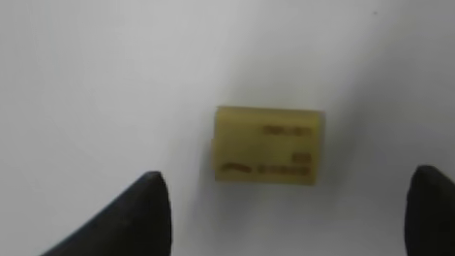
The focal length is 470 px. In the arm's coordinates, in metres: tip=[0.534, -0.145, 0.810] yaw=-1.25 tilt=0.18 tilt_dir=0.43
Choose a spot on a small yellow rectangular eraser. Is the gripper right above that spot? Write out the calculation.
Small yellow rectangular eraser: pixel (267, 144)
Spot straight below the gripper: (289, 171)
Gap right in the picture ≈ -0.007 m
Gap up in the picture ≈ 0.009 m
Picture right, in the arm's axes = (cos(yaw), sin(yaw)) = (cos(-1.25), sin(-1.25)) = (0.315, -0.949)
Picture up, in the arm's axes = (-sin(yaw), cos(yaw)) = (0.949, 0.315)
Move = gap right · picture right + gap up · picture up = -0.007 · (0.315, -0.949) + 0.009 · (0.949, 0.315) = (0.006, 0.009) m
Goal = tip + move = (0.534, -0.145) + (0.006, 0.009) = (0.540, -0.136) m
Distance to move = √(0.006² + 0.009²) = 0.011 m
Lined up (within 0.02 m)? 0.011 < 0.02, so yes
